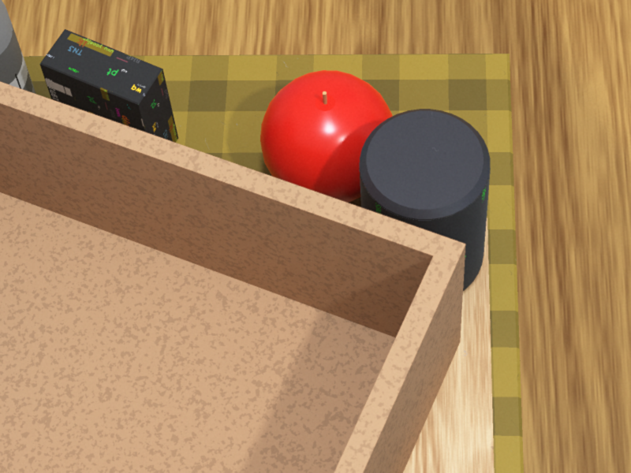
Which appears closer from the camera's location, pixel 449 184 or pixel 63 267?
pixel 449 184

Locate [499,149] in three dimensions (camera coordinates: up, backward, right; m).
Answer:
(0.056, -1.058, 0.118)

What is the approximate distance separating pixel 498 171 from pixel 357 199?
3.61 inches

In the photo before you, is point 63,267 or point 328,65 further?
point 328,65

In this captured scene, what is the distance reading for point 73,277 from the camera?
3.356 ft

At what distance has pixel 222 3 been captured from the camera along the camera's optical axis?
1894 mm

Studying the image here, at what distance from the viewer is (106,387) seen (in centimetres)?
98.4

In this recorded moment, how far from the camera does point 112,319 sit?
100.7cm

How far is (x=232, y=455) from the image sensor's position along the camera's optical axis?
37.73 inches

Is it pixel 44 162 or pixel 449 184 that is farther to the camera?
pixel 44 162

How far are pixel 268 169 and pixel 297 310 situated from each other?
0.090 metres

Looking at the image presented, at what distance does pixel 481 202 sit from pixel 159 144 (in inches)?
7.27

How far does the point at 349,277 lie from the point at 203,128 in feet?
0.608

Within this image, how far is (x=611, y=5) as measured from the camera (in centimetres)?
186.4

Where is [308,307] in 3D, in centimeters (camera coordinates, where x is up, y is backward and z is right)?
(-4.4, -100.4, -0.5)

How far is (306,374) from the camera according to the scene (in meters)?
0.982

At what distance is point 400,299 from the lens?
944mm
